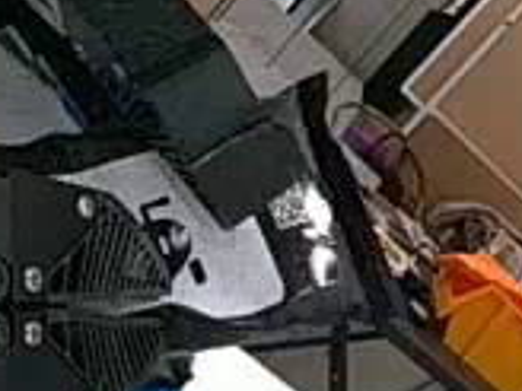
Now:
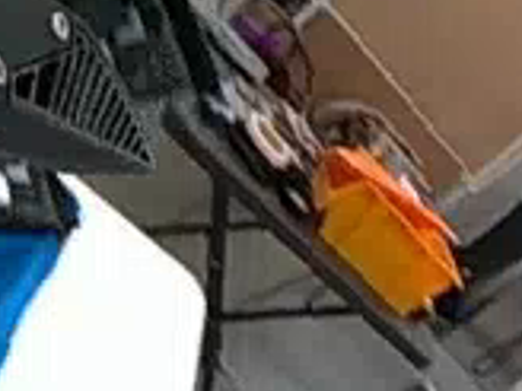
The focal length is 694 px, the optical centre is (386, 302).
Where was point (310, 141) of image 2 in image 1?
[426, 245]
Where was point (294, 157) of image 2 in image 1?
[412, 264]
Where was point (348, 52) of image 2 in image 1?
[458, 153]
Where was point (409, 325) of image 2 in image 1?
out of view
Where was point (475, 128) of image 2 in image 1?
out of view
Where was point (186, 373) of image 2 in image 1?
out of view
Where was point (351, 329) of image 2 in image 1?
out of view
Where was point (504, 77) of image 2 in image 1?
out of view
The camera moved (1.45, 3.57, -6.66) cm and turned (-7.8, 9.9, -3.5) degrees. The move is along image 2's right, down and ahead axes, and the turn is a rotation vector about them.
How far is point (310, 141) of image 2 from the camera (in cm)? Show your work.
Same point in image 1: (426, 245)
Lens distortion: small
Corrected for the turn = (426, 245) rotated by (7.8, -9.9, 3.5) degrees = (312, 146)
Parallax in y = 146 - 141 = 5 px, too small to triangulate
Depth ≈ 173.1 cm
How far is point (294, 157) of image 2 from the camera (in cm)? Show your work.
Same point in image 1: (412, 264)
Lens distortion: small
Corrected for the turn = (412, 264) rotated by (7.8, -9.9, 3.5) degrees = (296, 165)
Parallax in y = 165 - 157 = 8 px, too small to triangulate
Depth ≈ 150.5 cm
